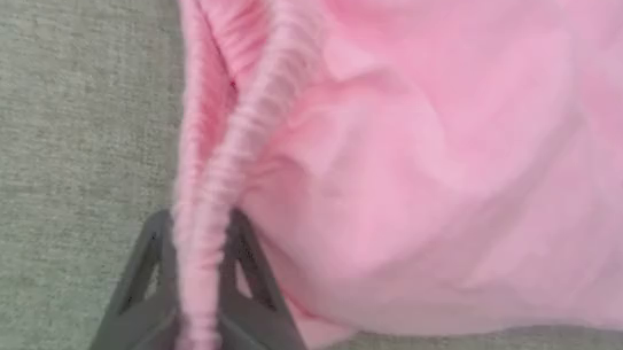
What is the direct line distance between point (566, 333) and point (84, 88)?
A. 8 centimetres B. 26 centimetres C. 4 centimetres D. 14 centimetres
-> D.
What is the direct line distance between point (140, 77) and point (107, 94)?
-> 1 centimetre
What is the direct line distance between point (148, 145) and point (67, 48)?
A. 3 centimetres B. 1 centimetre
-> A.
